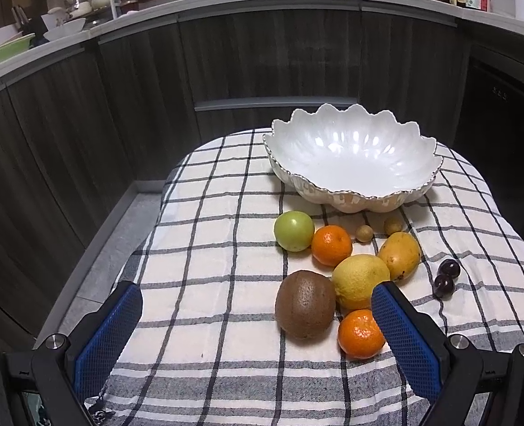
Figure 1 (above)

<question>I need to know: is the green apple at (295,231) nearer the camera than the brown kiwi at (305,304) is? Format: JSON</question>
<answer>{"result": false}</answer>
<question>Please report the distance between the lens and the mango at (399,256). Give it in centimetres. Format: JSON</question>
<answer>{"result_cm": 27.5}</answer>
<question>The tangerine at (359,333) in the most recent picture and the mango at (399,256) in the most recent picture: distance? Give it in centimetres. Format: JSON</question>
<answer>{"result_cm": 10.6}</answer>
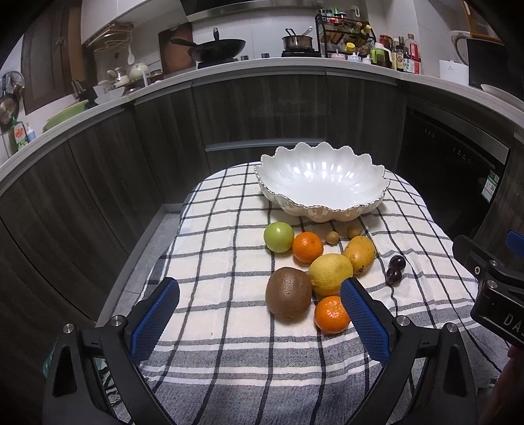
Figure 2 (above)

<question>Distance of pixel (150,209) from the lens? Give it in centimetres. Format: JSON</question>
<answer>{"result_cm": 107.6}</answer>
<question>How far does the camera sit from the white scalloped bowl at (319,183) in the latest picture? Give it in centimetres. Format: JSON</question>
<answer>{"result_cm": 46.4}</answer>
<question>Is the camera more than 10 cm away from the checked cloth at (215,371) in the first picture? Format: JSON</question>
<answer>{"result": true}</answer>
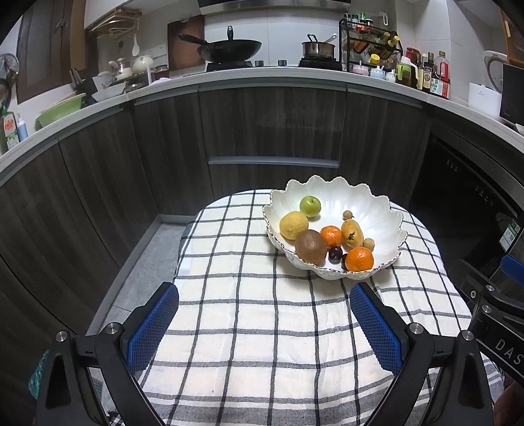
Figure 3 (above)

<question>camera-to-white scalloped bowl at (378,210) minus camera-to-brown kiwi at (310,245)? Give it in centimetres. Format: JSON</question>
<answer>{"result_cm": 8.4}</answer>
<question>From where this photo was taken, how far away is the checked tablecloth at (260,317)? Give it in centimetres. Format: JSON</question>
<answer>{"result_cm": 29.5}</answer>
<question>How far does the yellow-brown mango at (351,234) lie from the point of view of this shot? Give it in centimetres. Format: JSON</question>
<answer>{"result_cm": 36.8}</answer>
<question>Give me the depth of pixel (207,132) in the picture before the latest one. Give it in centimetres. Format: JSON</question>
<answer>{"result_cm": 88.5}</answer>
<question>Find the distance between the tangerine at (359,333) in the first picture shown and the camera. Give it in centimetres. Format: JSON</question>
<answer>{"result_cm": 21.3}</answer>
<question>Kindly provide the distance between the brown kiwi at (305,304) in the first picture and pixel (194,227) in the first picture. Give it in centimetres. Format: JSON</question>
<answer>{"result_cm": 20.9}</answer>
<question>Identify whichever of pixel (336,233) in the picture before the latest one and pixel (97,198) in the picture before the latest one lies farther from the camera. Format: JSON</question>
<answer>{"result": "pixel (97,198) in the picture before the latest one"}</answer>
